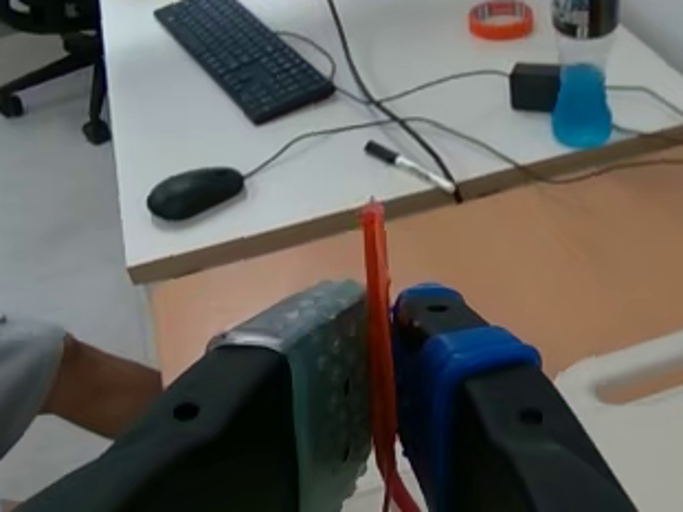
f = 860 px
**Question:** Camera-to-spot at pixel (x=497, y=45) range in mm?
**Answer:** 1140 mm.

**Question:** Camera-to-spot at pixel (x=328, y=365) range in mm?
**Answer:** 113 mm.

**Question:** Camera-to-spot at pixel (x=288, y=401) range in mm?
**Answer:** 103 mm.

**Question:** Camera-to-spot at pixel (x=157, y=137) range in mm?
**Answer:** 1079 mm.

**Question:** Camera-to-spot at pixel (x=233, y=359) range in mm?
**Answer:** 101 mm.

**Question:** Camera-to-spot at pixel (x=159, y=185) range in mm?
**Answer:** 949 mm.

